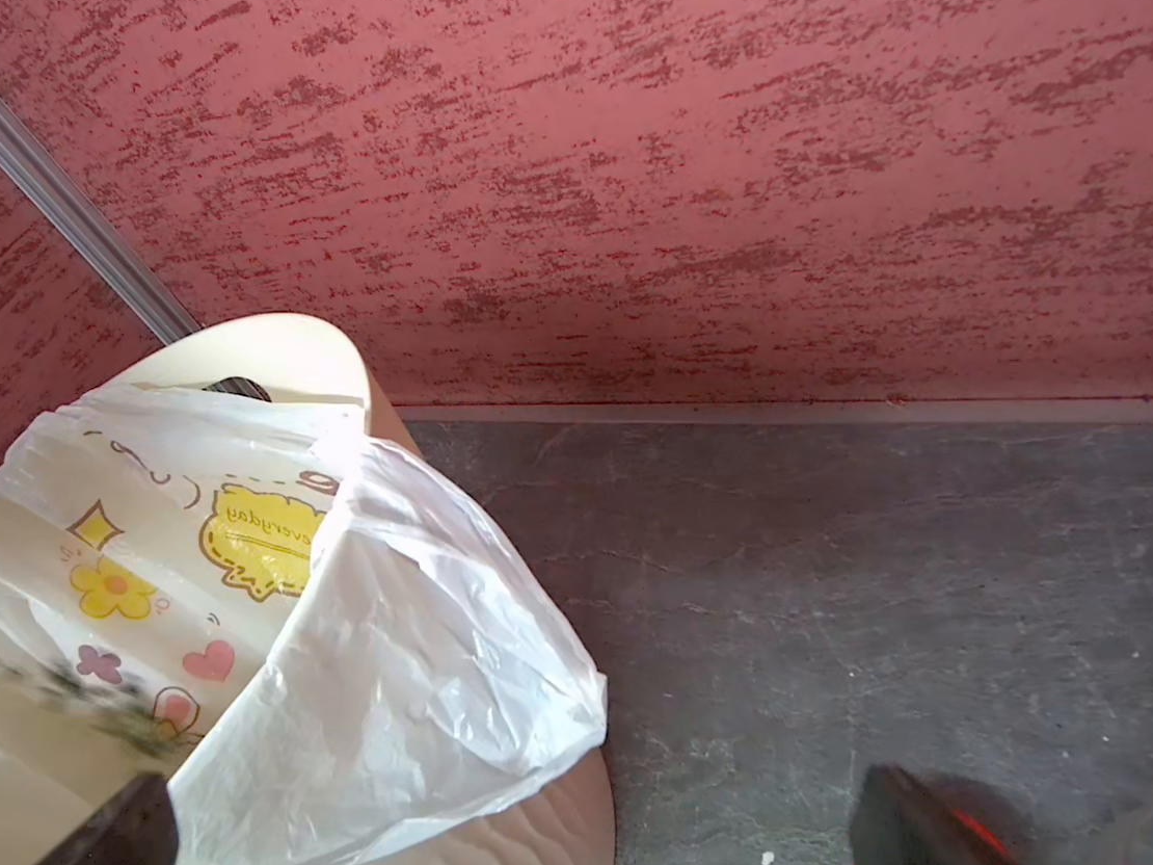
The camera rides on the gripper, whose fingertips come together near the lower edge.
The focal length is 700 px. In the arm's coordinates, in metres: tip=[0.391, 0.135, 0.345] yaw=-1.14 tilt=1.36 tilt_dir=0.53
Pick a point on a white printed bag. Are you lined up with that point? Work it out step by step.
White printed bag: at (407, 675)
Going straight down, the gripper lands: below the image
Offset right in the image ≈ -0.059 m
Offset up in the image ≈ 0.067 m
Image right, in the arm's axes = (cos(yaw), sin(yaw)) = (cos(-1.14), sin(-1.14)) = (0.418, -0.909)
Image up, in the arm's axes = (-sin(yaw), cos(yaw)) = (0.909, 0.418)
Move = offset right × image right + offset up × image up = -0.059 × (0.418, -0.909) + 0.067 × (0.909, 0.418) = (0.036, 0.082) m
Target = tip + move = (0.391, 0.135) + (0.036, 0.082) = (0.427, 0.217) m
Length of the move = √(0.036² + 0.082²) = 0.090 m
Lined up (within 0.02 m)? 0.090 ≥ 0.02, so no
